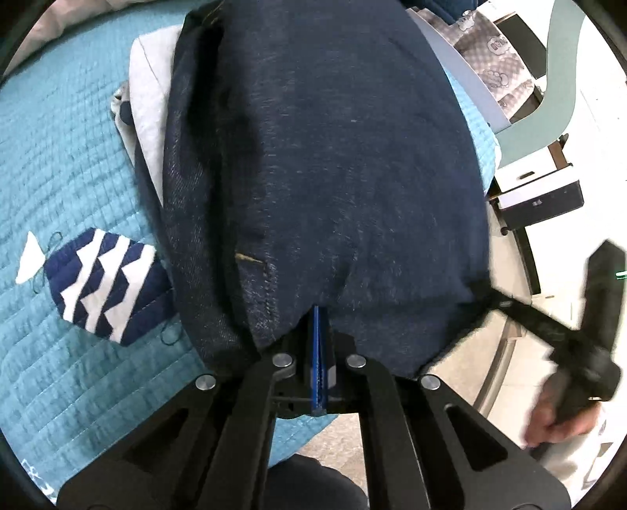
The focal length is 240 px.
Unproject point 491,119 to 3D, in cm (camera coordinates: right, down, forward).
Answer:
(52.2, -39.2, 48.9)

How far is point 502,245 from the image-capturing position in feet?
4.97

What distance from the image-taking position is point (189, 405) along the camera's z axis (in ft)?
0.17

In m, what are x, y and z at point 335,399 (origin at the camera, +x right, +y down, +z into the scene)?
(0.007, 0.046, 0.065)

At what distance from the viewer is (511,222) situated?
1436 millimetres

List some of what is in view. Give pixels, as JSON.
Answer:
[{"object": "folded grey garment", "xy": [149, 117]}, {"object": "teal quilted bed", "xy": [58, 156]}]

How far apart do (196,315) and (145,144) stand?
0.10 metres

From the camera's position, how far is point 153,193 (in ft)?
0.36

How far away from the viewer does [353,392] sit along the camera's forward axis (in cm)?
6.8

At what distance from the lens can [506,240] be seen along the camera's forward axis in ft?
5.21

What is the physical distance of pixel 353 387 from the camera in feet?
0.23

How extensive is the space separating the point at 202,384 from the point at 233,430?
2.1 centimetres

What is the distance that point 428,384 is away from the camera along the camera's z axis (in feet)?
0.20

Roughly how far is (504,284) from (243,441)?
2055mm
